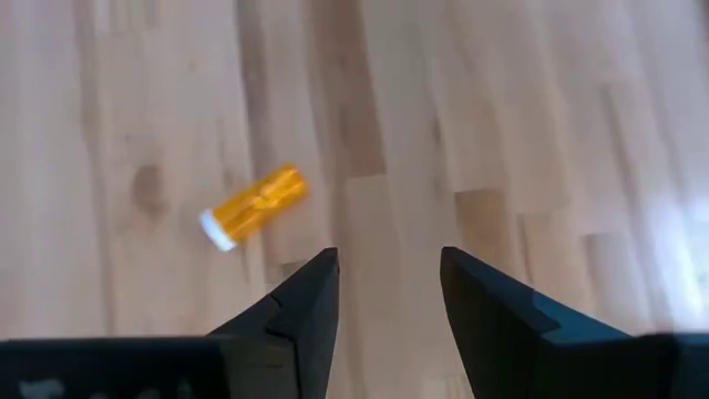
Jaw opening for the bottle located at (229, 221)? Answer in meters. Just about 0.024 meters.
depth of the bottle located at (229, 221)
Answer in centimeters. Estimated at 20.9 centimeters.
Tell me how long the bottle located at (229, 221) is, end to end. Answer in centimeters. Probably 6.5 centimeters.
